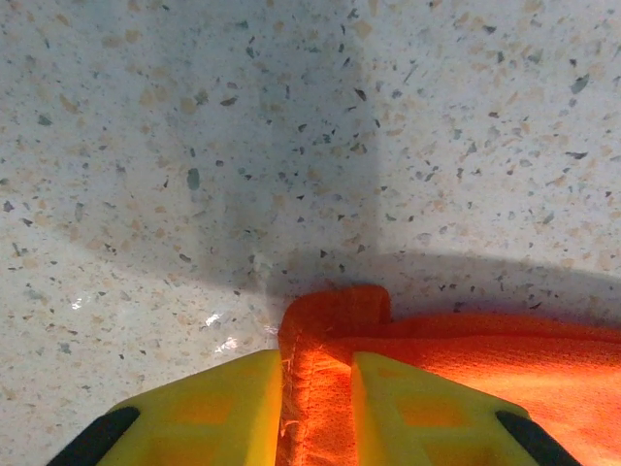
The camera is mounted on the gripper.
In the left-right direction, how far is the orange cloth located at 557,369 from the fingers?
Right 6.3 cm
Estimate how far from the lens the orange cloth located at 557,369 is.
About 9.7 cm
